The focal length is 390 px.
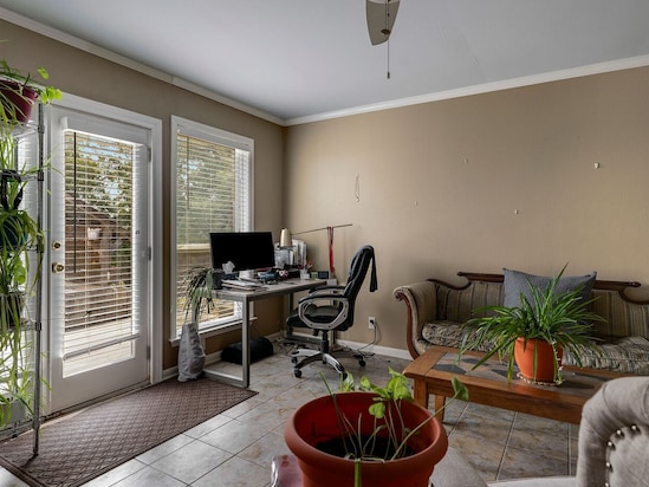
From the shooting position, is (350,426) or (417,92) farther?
(417,92)

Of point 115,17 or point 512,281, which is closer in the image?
point 115,17

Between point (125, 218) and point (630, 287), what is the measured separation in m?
3.86

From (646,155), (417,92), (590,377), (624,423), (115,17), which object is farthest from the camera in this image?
(417,92)

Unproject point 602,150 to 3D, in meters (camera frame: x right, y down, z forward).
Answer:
(2.18, -0.73, 3.02)

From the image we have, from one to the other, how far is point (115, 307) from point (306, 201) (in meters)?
2.26

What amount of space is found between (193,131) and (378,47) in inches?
69.9

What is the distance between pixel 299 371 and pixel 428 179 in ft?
6.95

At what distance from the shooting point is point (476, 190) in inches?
138

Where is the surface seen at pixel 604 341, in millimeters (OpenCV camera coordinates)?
(1980, 686, 2772)

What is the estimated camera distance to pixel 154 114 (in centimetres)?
313

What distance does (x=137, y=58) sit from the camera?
2907 mm

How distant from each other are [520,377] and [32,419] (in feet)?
8.30

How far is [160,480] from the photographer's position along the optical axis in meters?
1.94

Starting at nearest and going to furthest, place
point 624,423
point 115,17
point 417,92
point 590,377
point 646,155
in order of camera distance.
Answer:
1. point 624,423
2. point 590,377
3. point 115,17
4. point 646,155
5. point 417,92

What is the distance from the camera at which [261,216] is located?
4.30m

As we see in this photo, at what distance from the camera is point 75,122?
2590 millimetres

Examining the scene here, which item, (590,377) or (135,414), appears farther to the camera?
(135,414)

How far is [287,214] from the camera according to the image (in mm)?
4601

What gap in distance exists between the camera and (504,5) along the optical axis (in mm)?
2212

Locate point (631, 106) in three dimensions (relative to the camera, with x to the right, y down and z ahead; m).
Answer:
(2.34, -1.04, 2.92)

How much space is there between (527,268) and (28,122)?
3630 mm

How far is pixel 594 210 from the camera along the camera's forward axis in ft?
10.1
